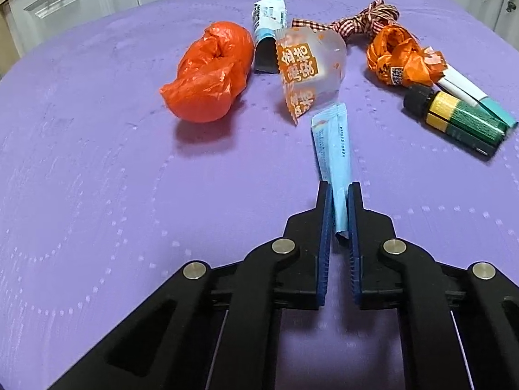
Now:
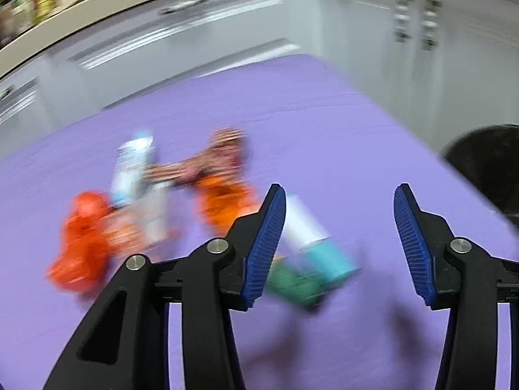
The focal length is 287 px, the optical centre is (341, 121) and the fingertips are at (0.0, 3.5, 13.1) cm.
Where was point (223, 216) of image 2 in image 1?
[396, 61]
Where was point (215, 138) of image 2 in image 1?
[368, 6]
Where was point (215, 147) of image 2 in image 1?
[371, 12]
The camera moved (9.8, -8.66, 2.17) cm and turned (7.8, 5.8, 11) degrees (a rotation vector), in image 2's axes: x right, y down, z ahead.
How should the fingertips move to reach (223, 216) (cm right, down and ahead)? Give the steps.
Match in image 1: (396, 61)
Lens distortion: too large to triangulate
Depth ≈ 17.8 cm
Right of the camera ≈ -8.1 cm
Down from the camera ≈ 6.5 cm
Offset = (right, down, depth) - fingertips = (-8.1, 6.5, 17.8) - (0.0, 3.5, 13.1) = (-8.1, 3.0, 4.7) cm
Between the fingers? no
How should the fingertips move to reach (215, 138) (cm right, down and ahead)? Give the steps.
Match in image 1: (368, 6)
Lens distortion: too large to triangulate
Depth ≈ 23.9 cm
Right of the camera ≈ -11.3 cm
Down from the camera ≈ 1.5 cm
Offset = (right, down, depth) - fingertips = (-11.3, 1.5, 23.9) - (0.0, 3.5, 13.1) = (-11.3, -2.0, 10.8) cm
Between the fingers? no
